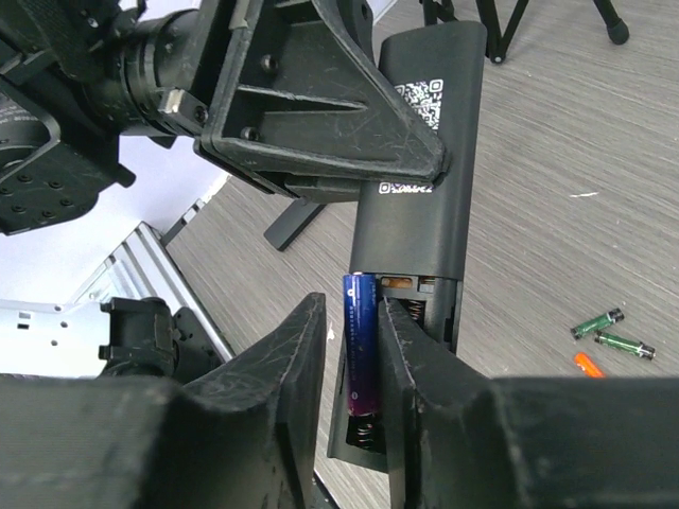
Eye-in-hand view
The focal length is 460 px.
Question: Find a remote control. Give the pixel, then the depth in inches.
Answer: (420, 203), 5.7 inches

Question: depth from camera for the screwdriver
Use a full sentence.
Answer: I can't see the screwdriver here.

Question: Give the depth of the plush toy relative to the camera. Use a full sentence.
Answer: This image doesn't seem to have a plush toy in it.

Question: Find the distance between the spot at pixel (136, 35) and the camera. Use a full sentence.
Answer: The range from the camera to the spot at pixel (136, 35) is 8.4 inches.

